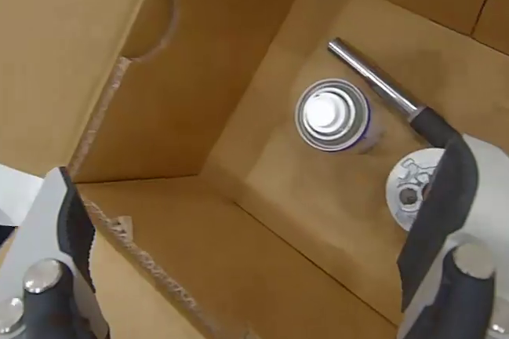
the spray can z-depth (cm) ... 22
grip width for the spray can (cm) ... 5
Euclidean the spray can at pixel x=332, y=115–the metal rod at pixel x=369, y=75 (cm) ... 10
